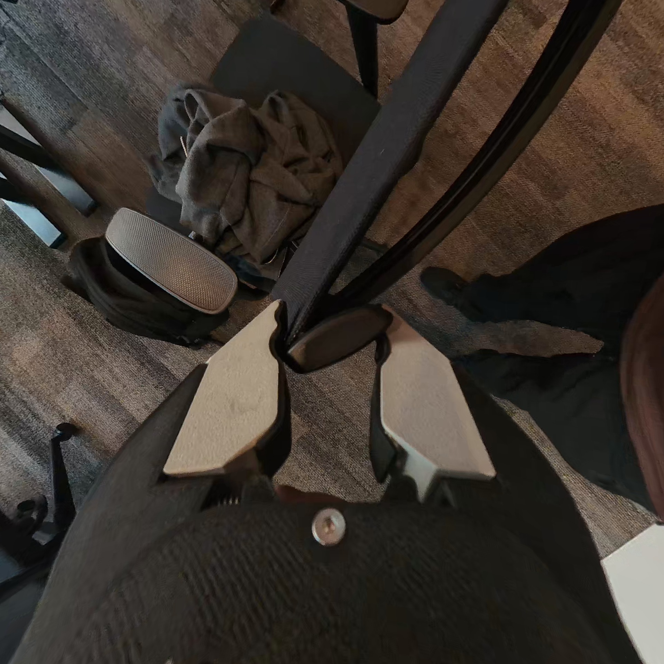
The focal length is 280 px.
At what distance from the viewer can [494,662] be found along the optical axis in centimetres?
3.7

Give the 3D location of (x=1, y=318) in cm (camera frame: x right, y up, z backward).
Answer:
(-136.4, 5.6, -114.9)

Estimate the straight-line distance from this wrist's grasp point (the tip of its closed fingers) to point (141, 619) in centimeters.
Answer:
12.8

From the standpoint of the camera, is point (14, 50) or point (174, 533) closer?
point (174, 533)

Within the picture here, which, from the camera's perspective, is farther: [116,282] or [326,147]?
[116,282]

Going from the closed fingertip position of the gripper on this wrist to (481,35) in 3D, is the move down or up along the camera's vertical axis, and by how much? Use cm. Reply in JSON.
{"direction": "up", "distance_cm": 9.1}

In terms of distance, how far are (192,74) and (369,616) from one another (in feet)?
5.02

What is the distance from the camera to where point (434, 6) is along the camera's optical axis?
100.0 cm

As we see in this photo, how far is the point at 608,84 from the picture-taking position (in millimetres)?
993

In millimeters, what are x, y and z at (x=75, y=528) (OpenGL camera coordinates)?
(-49, -37, -53)

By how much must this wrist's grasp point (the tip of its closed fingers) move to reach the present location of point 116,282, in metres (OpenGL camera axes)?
(-0.535, 0.107, -0.540)

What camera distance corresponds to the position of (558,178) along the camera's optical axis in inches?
40.32

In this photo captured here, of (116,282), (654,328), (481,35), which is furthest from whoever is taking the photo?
(116,282)

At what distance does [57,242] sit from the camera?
1.10 m

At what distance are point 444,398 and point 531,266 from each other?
25.35 inches

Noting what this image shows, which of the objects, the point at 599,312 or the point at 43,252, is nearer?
the point at 599,312

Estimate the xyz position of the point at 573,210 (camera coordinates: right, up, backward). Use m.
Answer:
(0.893, 0.448, -1.030)

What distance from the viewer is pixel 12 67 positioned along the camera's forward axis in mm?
1079

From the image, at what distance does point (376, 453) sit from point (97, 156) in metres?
1.55

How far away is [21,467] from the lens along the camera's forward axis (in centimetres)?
118.7

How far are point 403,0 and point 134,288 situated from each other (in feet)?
2.52

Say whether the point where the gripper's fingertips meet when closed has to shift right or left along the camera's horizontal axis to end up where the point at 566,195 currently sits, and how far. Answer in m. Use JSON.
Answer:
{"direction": "right", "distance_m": 0.866}

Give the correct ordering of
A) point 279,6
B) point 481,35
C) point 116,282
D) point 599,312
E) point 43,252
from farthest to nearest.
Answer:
1. point 43,252
2. point 279,6
3. point 116,282
4. point 599,312
5. point 481,35

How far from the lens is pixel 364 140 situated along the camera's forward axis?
0.14 m

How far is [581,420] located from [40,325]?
173.5 centimetres

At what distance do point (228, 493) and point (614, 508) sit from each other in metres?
1.67

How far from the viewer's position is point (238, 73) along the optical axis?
0.60m
